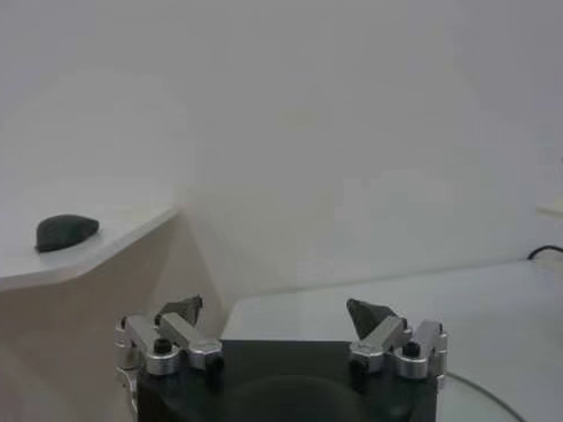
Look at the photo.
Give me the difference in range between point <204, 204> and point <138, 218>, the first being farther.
Around 9.8 centimeters
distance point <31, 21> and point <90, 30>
Around 10.4 centimeters
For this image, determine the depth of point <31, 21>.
Around 62.6 centimeters
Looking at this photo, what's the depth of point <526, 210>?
Around 69.2 centimeters
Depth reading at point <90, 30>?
Around 63.0 centimeters
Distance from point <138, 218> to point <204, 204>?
Around 13.5 centimeters
